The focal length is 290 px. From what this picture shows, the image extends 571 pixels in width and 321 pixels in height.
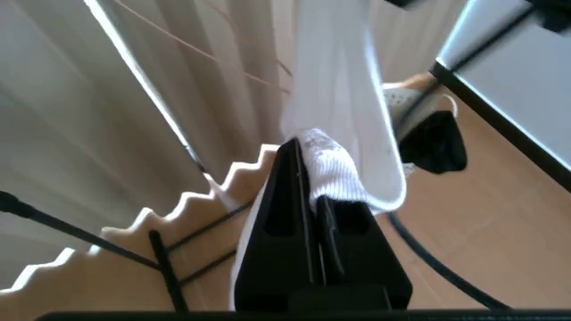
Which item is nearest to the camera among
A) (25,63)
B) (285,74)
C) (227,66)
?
(25,63)

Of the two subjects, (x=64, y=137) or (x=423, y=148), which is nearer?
(x=64, y=137)

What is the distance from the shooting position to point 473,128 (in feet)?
5.05

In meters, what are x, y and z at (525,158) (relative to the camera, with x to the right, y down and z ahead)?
(1.203, -0.010, 1.439)

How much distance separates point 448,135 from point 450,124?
0.142 feet

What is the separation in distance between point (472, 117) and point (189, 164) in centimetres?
148.0

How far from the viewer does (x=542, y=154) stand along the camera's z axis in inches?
53.97

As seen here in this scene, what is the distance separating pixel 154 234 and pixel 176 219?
0.11m

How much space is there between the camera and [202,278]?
4.063ft

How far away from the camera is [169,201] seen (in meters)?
1.33

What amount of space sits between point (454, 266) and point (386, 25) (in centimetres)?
103.2

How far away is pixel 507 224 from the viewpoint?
128.9 centimetres

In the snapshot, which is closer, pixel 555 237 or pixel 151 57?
pixel 151 57

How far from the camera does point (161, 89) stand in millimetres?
834

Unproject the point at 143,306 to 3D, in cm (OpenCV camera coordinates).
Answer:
(-57.5, 60.4, 119.9)

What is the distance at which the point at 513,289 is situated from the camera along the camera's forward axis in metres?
1.16

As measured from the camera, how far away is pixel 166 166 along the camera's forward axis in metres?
1.15

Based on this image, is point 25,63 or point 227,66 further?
point 227,66

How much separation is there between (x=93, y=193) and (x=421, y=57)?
164.0 cm

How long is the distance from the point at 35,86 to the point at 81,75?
0.10m

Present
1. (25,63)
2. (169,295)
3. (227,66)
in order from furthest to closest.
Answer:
(169,295) > (227,66) > (25,63)

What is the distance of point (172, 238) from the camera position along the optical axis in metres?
1.33

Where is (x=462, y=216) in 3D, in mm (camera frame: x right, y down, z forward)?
(812, 253, 1312)
